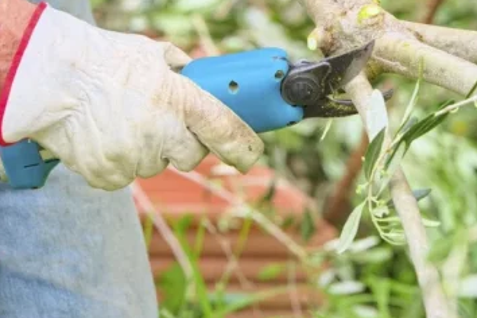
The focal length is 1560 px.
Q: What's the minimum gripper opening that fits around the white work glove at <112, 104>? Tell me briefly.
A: Around 4.3 in across.
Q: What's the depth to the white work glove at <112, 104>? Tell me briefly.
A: Somewhere near 43.3 in.
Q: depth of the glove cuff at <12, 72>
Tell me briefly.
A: Around 42.9 in.
